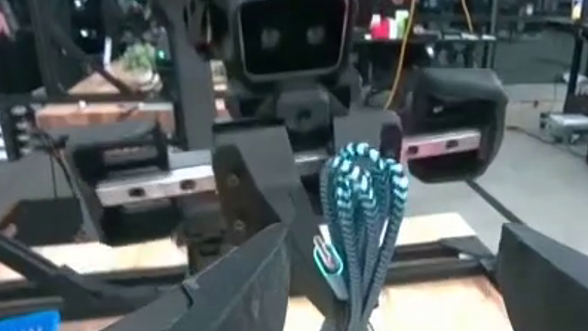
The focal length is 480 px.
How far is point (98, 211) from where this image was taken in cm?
20.6

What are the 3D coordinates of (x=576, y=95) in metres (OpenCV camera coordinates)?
(2.625, -0.651, 4.164)

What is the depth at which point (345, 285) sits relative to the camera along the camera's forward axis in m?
0.14

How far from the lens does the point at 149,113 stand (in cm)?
151.4

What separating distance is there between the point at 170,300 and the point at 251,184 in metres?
0.11

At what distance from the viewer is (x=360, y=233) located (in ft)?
0.39

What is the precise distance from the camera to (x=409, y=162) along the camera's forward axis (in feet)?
0.78

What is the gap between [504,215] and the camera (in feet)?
8.71

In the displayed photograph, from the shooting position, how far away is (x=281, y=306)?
0.316ft

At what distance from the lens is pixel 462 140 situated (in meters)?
0.22

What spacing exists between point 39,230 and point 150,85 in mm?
996

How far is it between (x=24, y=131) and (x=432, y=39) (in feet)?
12.00

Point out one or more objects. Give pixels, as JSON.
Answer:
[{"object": "cord", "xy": [360, 259]}]

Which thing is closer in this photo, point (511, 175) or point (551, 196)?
point (551, 196)

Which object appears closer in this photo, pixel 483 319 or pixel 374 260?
pixel 374 260

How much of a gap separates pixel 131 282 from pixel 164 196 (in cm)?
45.7

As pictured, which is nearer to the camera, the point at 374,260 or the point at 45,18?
the point at 374,260

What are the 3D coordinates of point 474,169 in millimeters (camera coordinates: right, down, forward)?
(91, 2, 233)
